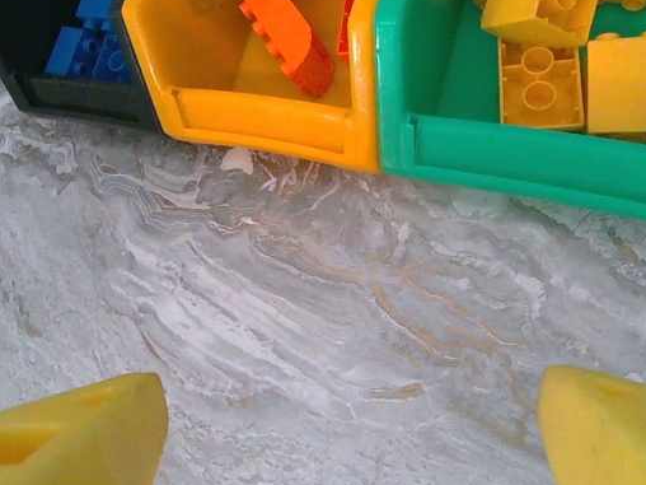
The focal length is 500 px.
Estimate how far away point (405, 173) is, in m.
0.21
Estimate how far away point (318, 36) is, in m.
0.28
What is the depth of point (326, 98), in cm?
26.3
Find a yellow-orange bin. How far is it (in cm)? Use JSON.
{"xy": [205, 78], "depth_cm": 26.4}
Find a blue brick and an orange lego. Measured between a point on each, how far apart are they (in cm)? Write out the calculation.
Blue brick: at (74, 55), depth ≈ 29.7 cm
Orange lego: at (277, 21), depth ≈ 24.6 cm
Difference in the image plane ≈ 13.0 cm
Depth difference = 29.7 - 24.6 = 5.1 cm
Distance = √(difference in the image plane² + depth difference²) = √(13.0² + 5.1²) = 14.0 cm
